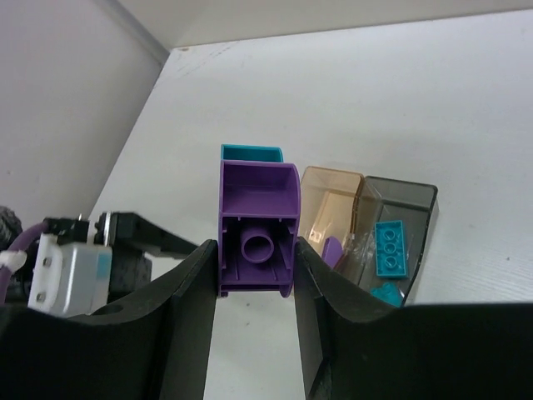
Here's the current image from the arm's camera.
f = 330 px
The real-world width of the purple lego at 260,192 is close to 1.2 inches.
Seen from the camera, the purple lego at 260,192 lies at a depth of 5.7 inches.
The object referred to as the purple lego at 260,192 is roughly 2.2 inches long.
